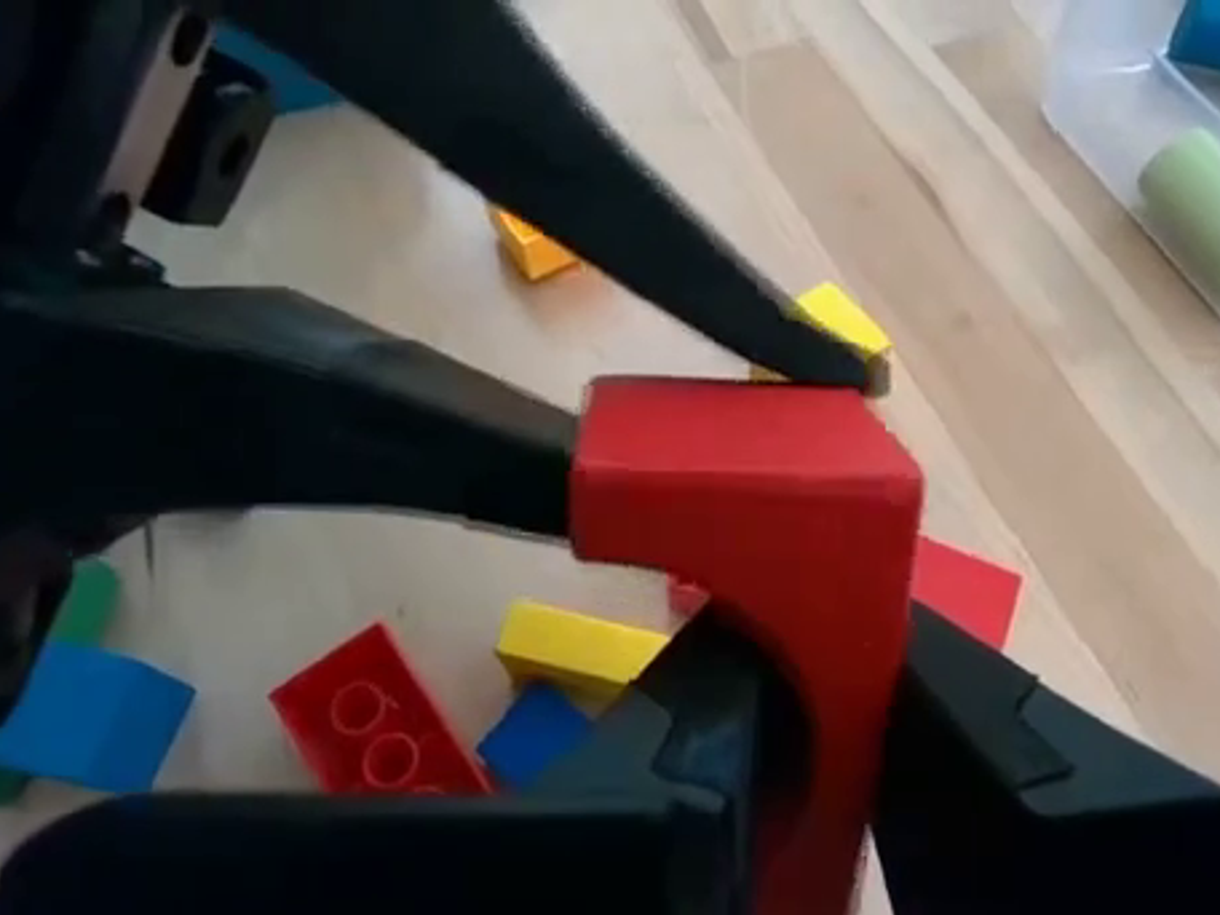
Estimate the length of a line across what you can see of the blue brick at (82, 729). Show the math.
Physical size ≈ 3.1 cm
Edges: (69, 782), (104, 650)
Size in the image = √((104 − 69)² + (782 − 650)²) = 137 px
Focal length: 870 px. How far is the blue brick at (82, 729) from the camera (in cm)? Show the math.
Depth = focal length × physical size ÷ size in the image = 870 × 3.1 ÷ 137 = 19.7 cm
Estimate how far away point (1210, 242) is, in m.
0.30
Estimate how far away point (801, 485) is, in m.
0.07
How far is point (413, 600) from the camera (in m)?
0.25
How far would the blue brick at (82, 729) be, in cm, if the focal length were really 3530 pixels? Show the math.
Depth = focal length × physical size ÷ size in the image = 3530 × 3.1 ÷ 137 = 79.9 cm
